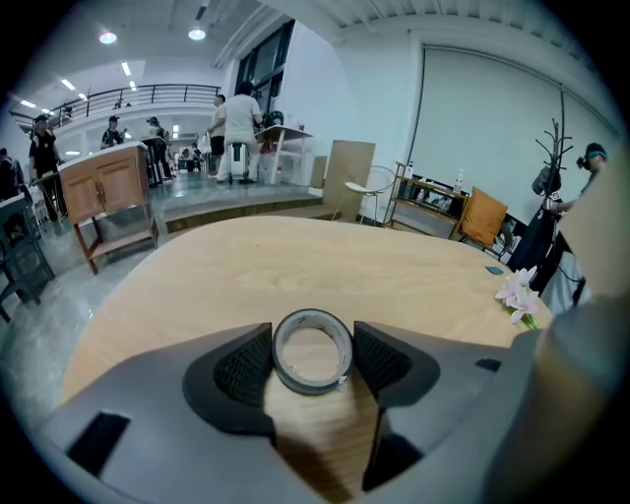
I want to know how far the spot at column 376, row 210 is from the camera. I'd estimate 65.5 inches.
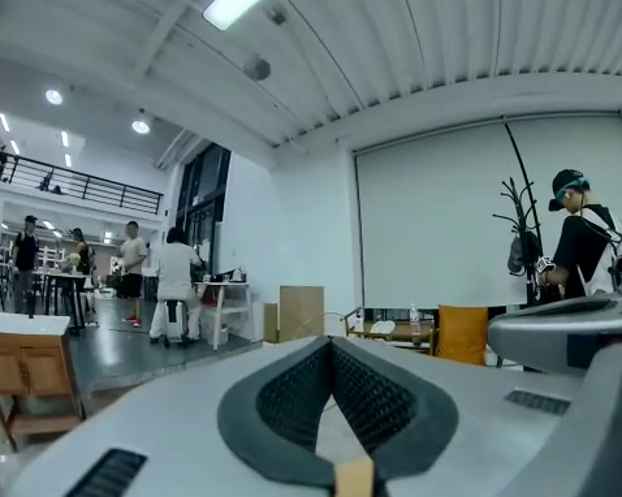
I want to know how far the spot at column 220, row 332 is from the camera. I'd estimate 83.2 inches.
